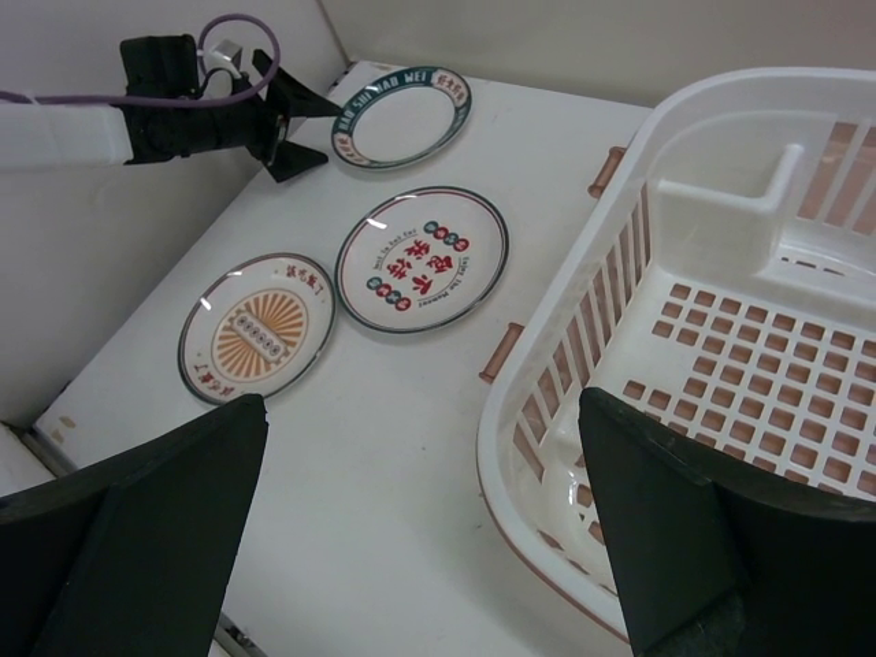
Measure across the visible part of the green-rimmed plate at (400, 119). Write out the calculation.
Actual size: about 19.9 cm
Edge pixels: (335, 148), (470, 88)
Size in the image = sqrt((470 - 335)^2 + (148 - 88)^2) = 148 px
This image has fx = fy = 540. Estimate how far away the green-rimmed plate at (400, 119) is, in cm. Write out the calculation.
Distance from the camera = focal length * actual size / size in the image = 540 * 19.9 / 148 = 72.6 cm
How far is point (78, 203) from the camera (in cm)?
65.3
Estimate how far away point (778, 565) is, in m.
0.061
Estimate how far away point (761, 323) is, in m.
0.461
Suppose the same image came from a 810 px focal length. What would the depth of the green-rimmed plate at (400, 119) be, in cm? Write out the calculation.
Distance from the camera = focal length * actual size / size in the image = 810 * 19.9 / 148 = 108.9 cm
